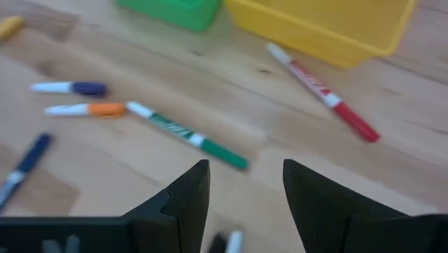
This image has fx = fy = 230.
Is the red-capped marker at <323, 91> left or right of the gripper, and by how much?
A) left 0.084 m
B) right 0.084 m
B) right 0.084 m

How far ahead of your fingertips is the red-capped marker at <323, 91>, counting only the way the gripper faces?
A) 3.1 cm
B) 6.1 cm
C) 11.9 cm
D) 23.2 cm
C) 11.9 cm

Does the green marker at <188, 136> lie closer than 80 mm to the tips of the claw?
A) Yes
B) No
B) No

